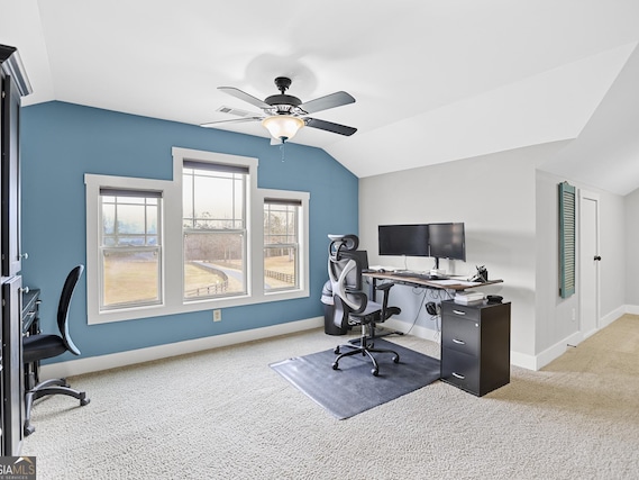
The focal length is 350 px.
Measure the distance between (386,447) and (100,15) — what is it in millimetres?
3163

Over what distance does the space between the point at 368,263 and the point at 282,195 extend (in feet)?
5.79

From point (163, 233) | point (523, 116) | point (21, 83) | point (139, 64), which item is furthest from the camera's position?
point (163, 233)

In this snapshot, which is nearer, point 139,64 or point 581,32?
point 581,32

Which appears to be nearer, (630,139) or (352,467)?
(352,467)

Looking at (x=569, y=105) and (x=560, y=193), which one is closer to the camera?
(x=569, y=105)

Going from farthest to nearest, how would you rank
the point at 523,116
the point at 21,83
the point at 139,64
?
1. the point at 523,116
2. the point at 139,64
3. the point at 21,83

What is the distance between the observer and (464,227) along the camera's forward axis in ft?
12.9

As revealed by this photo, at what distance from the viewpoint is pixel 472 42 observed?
2274 millimetres

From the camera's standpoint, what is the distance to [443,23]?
2073mm

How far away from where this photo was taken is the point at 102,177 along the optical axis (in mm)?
3482

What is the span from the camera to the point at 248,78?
283 cm

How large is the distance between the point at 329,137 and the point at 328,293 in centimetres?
209

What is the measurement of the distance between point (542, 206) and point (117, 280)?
178 inches

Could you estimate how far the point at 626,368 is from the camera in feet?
11.4

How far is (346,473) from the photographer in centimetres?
199

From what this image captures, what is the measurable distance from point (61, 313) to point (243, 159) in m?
2.48

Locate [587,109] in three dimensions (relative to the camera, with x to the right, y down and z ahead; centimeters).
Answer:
(225, -109, 287)

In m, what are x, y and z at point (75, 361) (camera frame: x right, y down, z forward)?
(-2.36, 1.17, 3.39)

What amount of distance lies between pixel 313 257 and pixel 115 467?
3301 millimetres

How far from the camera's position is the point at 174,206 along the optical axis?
12.8ft

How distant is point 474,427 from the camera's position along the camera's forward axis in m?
2.44

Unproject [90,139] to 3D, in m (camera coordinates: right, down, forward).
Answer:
(-2.25, -0.98, 3.44)
